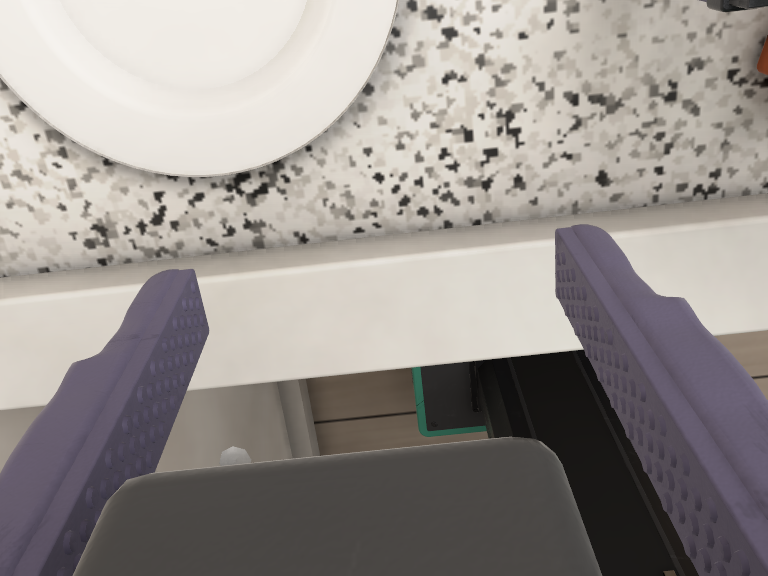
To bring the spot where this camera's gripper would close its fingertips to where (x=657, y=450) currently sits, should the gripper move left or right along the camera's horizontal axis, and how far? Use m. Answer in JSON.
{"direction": "right", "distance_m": 0.041}

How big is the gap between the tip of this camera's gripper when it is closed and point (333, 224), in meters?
0.188

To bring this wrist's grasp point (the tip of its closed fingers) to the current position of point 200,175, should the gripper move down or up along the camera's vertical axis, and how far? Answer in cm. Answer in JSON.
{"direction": "up", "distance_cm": 4.8}

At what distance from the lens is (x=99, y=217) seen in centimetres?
34.9

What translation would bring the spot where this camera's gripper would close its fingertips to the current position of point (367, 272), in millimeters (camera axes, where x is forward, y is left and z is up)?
(163, 6, 5)

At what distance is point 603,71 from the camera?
1.062ft

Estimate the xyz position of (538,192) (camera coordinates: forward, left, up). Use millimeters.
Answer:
(348, -73, 45)

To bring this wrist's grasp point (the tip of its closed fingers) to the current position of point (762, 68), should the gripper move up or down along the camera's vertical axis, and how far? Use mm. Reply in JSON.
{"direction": "up", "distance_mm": 93}

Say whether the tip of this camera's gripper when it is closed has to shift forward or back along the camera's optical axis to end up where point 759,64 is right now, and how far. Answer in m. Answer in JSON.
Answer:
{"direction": "forward", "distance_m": 0.151}

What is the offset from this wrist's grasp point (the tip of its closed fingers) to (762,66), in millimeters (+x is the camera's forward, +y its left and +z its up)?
(148, -165, 94)

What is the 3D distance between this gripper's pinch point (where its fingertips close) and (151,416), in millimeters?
61

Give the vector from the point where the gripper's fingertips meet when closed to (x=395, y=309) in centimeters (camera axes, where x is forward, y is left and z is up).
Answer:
(17.2, -0.7, -1.2)

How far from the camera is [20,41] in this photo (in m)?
0.300

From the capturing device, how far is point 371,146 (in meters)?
0.337

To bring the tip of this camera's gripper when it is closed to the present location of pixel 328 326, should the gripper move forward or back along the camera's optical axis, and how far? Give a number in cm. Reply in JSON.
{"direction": "forward", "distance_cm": 17.5}

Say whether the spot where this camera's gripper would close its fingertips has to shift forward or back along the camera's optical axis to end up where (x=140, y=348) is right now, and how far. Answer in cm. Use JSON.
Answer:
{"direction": "back", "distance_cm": 3.4}

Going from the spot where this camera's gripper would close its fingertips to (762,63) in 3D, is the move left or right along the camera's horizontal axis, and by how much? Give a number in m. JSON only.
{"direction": "right", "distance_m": 0.165}
